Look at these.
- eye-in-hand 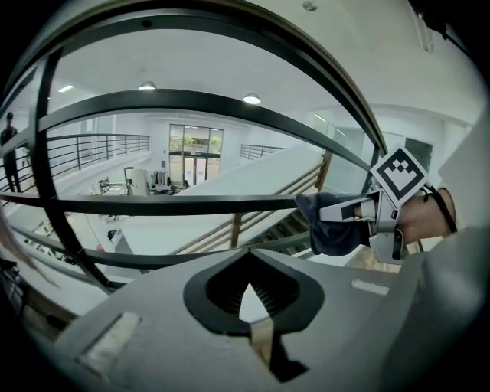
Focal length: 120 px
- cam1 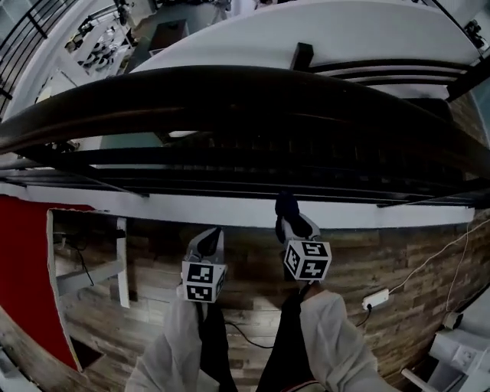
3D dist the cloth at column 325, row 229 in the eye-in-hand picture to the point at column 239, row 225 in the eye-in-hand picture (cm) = 189
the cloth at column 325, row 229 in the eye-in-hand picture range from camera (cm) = 19
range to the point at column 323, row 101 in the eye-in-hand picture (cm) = 195
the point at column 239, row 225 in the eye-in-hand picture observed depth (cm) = 200
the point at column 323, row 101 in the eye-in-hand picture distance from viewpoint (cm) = 198
